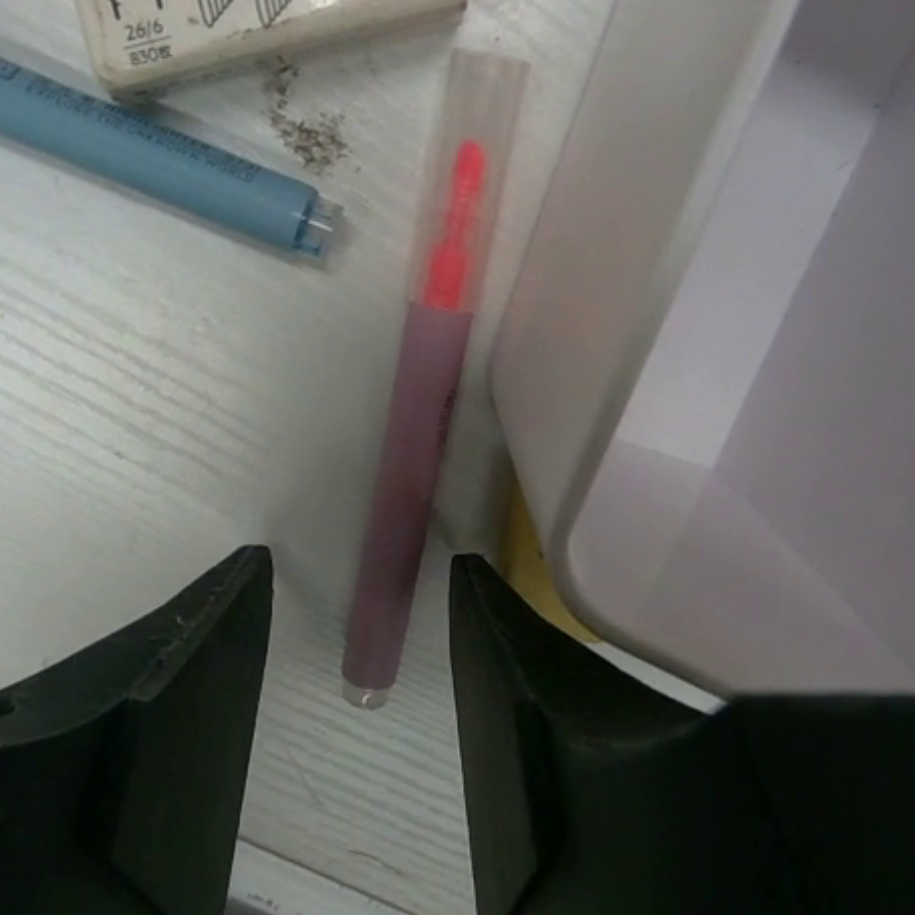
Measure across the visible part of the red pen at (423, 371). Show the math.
Actual span ≈ 12.3 cm
Edge pixels: (353, 703), (491, 55)
Span in pixels = √((491 - 353)² + (703 - 55)²) = 663 px
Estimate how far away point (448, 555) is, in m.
0.15
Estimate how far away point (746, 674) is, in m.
0.08
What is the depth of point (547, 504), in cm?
8.3
